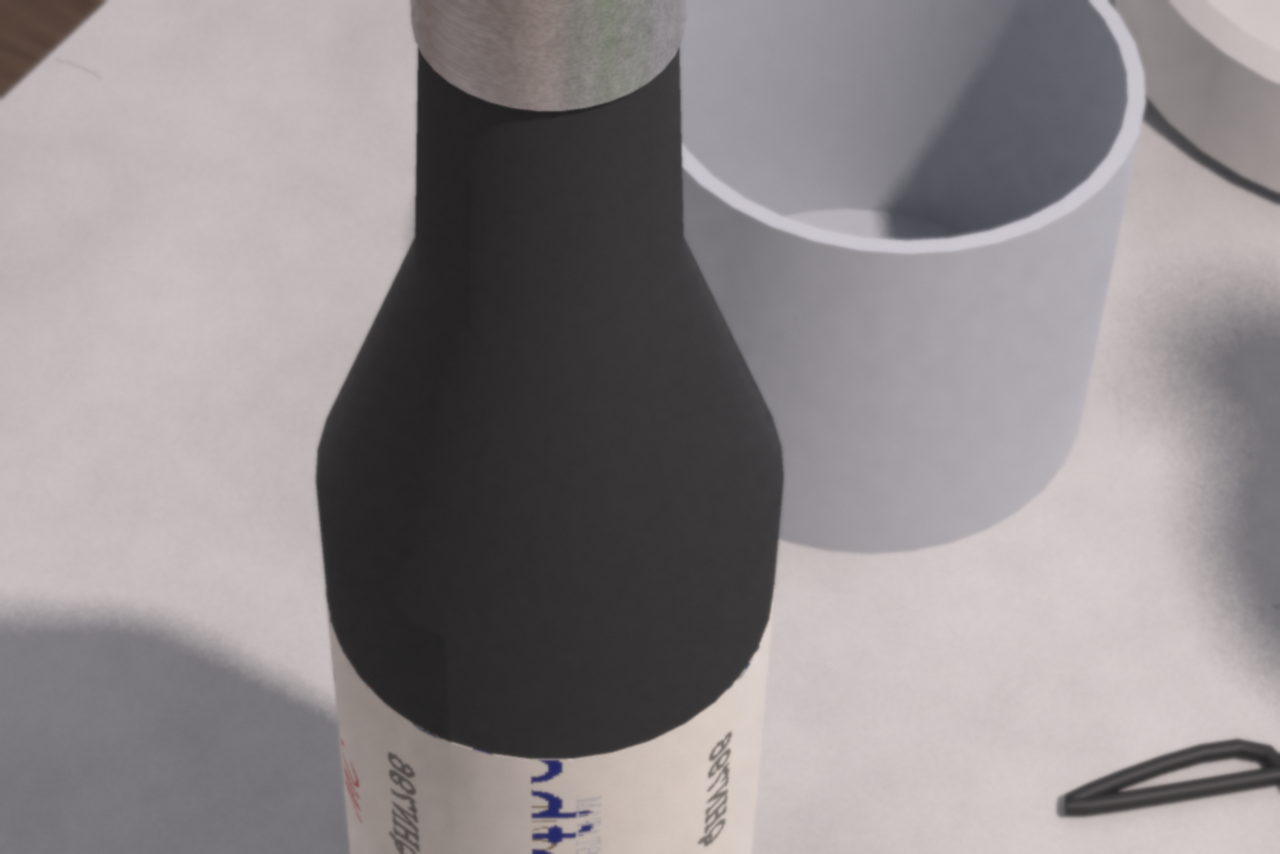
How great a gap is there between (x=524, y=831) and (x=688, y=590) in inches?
1.90

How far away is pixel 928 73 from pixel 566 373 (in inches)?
9.61

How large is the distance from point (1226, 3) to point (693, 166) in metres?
0.150

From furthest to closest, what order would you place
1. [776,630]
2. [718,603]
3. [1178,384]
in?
[1178,384] → [776,630] → [718,603]

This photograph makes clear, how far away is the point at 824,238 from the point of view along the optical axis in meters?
0.496

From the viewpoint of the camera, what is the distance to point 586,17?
1.018 feet

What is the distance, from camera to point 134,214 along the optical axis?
607mm

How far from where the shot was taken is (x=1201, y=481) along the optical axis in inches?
22.34

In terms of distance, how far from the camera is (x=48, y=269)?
0.597 m

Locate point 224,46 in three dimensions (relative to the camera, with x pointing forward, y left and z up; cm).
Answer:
(64.0, 8.8, 8.1)

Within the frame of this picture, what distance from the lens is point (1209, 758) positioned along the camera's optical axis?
20.62 inches

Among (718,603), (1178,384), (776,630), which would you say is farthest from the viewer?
(1178,384)

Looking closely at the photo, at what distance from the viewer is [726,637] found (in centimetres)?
38.3

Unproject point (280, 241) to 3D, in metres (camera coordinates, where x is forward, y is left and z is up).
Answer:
(0.603, 0.072, 0.037)

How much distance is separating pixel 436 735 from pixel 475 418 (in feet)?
0.174

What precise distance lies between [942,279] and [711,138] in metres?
0.089

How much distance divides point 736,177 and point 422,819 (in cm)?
21.6

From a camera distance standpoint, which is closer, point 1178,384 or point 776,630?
point 776,630

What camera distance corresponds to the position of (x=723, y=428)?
367 mm

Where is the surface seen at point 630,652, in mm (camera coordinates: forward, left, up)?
(371, 1, -28)

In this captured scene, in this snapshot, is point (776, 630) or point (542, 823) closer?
point (542, 823)

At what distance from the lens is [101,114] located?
62.6 centimetres
